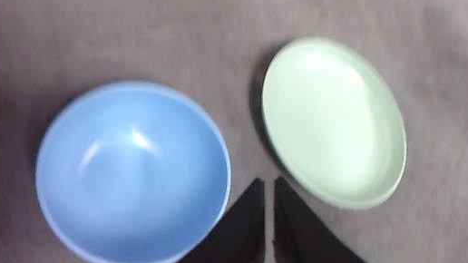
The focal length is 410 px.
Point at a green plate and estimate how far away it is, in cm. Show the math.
Pixel: (332, 115)
Edges: (293, 41), (375, 205)
Span in pixels = sqrt((375 - 293)^2 + (205 - 41)^2) = 183 px
True span: about 19.9 cm
Depth = focal length * true span / span in pixels = 410 * 19.9 / 183 = 44.6 cm
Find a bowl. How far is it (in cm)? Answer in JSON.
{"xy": [132, 171], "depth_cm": 34.8}
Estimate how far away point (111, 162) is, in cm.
34.0
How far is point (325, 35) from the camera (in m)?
0.55
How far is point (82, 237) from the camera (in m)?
0.28
